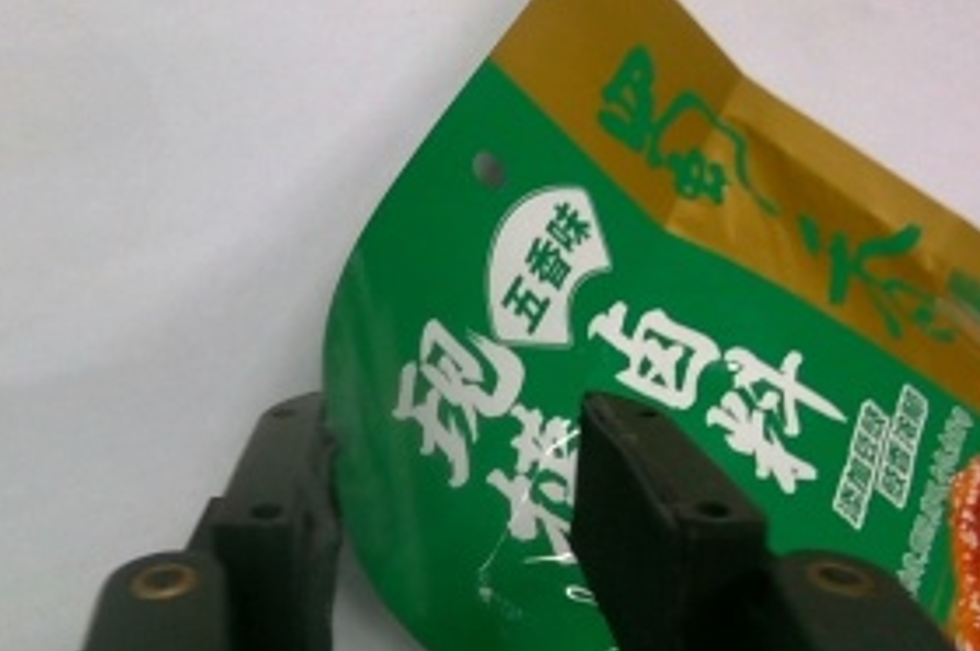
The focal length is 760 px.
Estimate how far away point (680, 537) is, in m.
0.071
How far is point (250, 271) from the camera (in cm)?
14.0
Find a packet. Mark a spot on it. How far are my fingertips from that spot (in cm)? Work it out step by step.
Where the fingertips would meet: at (454, 449), depth ≈ 11.2 cm
Packet: at (635, 239), depth ≈ 15.8 cm
Forward = object depth − fingertip depth = 15.8 − 11.2 = 4.6 cm
Right of the fingertips ≈ 4.2 cm
Down from the fingertips ≈ -4.1 cm
Total distance = √(forward² + right² + down²) = √(4.6² + 4.2² + (-4.1)²) = 7.5 cm
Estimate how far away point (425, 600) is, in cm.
12.1
